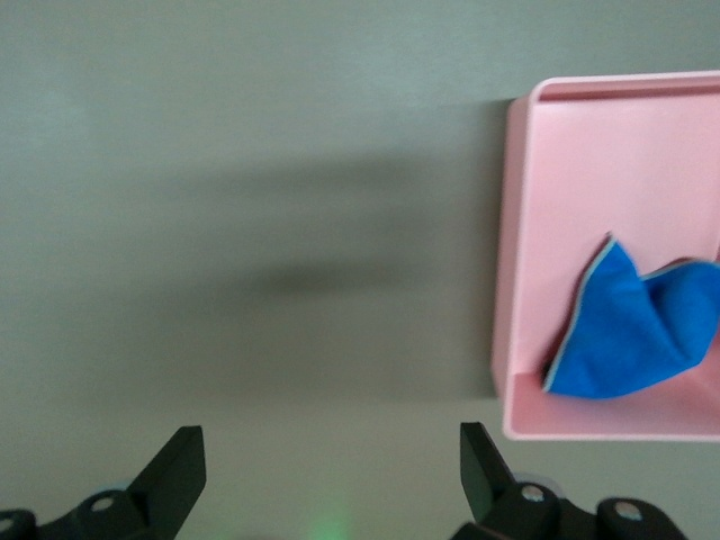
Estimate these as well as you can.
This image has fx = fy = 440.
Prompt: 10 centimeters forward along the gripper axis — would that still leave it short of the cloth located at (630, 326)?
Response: Yes

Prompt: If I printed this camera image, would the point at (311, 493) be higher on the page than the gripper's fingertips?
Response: No

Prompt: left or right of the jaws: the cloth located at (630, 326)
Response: Right

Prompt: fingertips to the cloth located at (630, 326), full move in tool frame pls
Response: Right by 26.9 centimeters, down by 2.2 centimeters and forward by 24.5 centimeters

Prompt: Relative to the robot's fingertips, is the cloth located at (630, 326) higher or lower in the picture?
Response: Higher

